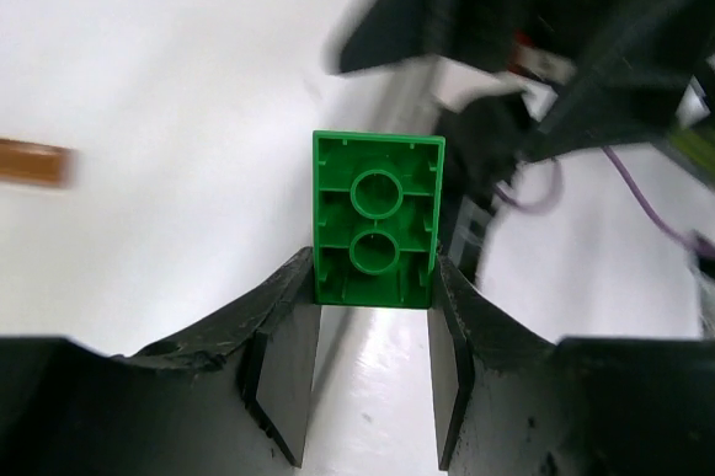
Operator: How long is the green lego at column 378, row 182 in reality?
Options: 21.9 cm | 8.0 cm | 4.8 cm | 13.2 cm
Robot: 4.8 cm
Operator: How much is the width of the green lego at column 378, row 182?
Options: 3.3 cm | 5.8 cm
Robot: 3.3 cm
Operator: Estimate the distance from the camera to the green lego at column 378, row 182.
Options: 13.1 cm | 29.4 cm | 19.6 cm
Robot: 13.1 cm
